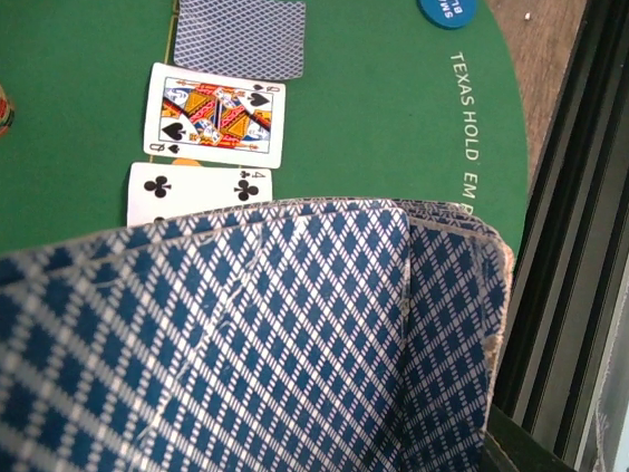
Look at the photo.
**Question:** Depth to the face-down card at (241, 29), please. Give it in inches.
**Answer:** Close to 11.9in.

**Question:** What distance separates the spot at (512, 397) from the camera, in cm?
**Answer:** Somewhere near 29.9cm.

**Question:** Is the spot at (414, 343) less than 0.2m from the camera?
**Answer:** yes

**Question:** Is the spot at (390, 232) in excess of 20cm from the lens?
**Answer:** no

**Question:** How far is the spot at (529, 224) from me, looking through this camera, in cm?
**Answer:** The camera is 32.7cm from the spot at (529, 224).

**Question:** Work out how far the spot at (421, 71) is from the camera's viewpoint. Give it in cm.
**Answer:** The depth is 32.3cm.

